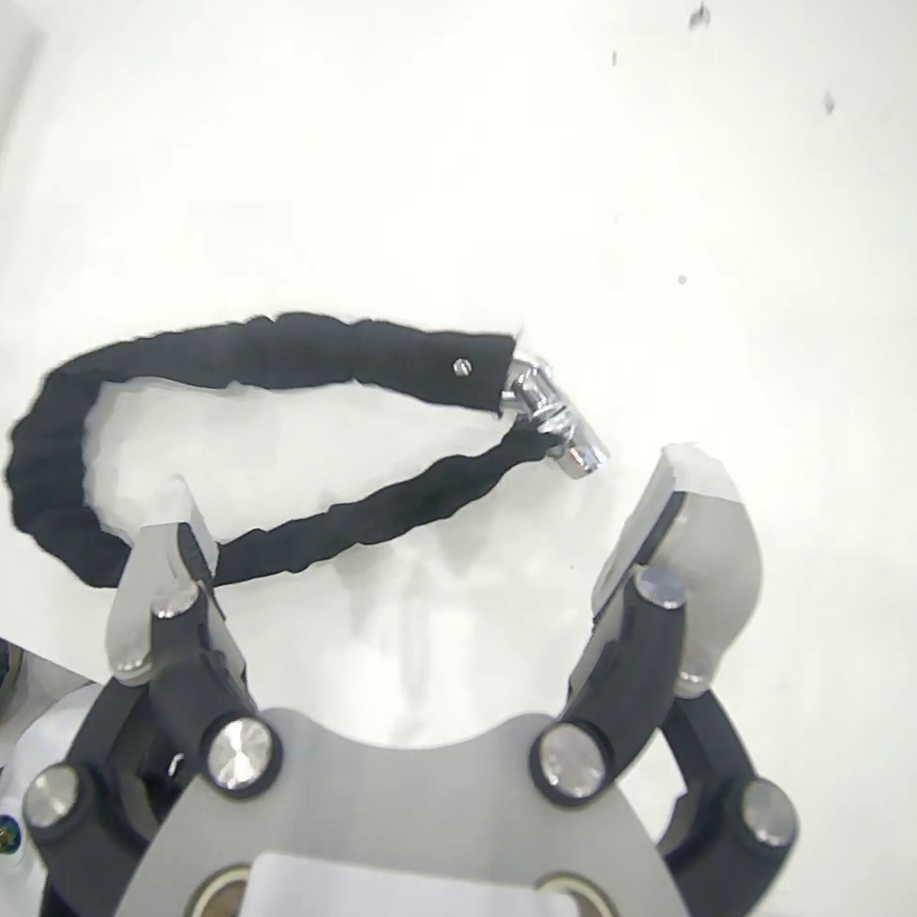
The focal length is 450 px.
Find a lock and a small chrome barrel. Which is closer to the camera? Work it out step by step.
Lock: pixel (252, 339), depth ≈ 19.8 cm
Small chrome barrel: pixel (558, 427), depth ≈ 16.1 cm
Compare the depths: 16.1 < 19.8
Closer: small chrome barrel
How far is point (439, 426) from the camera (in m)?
0.206
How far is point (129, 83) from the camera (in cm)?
23.3
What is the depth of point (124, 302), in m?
0.233
